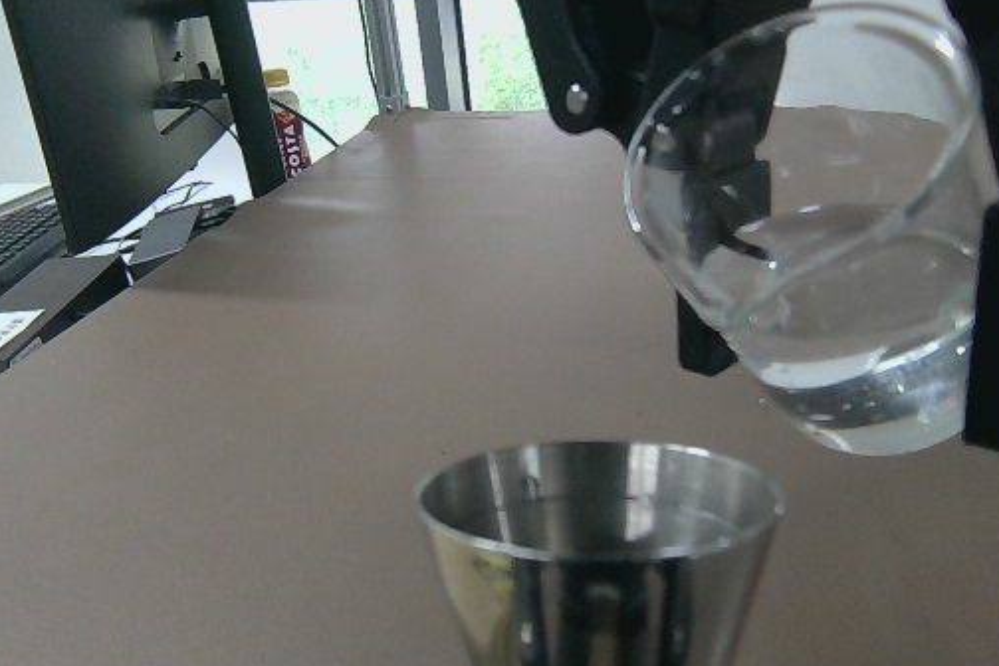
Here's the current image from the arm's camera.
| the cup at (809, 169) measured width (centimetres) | 5.0 |
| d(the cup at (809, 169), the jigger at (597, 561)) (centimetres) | 6.7 |
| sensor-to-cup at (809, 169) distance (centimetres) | 13.1 |
